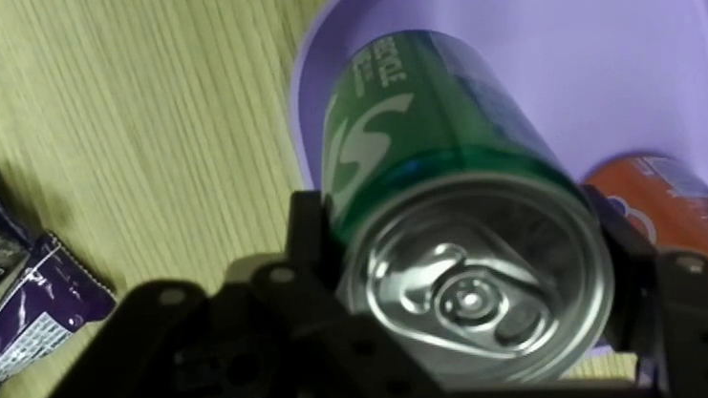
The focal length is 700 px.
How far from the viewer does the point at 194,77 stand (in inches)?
11.59

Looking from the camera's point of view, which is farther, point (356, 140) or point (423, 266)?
point (356, 140)

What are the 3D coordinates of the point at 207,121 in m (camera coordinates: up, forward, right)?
(0.034, 0.302, -0.064)

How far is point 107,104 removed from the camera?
0.986 ft

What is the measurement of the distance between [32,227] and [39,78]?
7.3 cm

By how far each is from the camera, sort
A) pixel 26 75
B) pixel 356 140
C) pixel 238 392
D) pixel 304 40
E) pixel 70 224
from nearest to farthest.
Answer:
pixel 238 392 < pixel 356 140 < pixel 304 40 < pixel 26 75 < pixel 70 224

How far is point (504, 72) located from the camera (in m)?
0.293

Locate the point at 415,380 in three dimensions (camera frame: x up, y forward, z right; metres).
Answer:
(-0.023, 0.093, 0.008)

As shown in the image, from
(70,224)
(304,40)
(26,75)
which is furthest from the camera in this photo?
(70,224)

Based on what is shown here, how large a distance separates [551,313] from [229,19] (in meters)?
0.197

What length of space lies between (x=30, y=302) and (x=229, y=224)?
0.099 m

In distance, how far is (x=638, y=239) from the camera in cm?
14.3

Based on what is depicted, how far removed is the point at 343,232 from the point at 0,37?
0.227 metres

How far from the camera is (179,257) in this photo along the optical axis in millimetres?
329

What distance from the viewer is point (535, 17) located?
0.932 feet

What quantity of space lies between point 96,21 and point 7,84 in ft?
0.170

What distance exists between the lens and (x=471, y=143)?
13.9 cm

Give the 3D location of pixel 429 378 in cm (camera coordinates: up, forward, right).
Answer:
(-2.3, 9.3, 1.0)

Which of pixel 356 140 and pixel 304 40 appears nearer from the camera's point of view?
pixel 356 140

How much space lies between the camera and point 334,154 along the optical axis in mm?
167

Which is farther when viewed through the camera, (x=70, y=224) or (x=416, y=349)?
(x=70, y=224)

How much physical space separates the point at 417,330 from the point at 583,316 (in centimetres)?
3.2

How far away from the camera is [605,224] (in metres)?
0.148
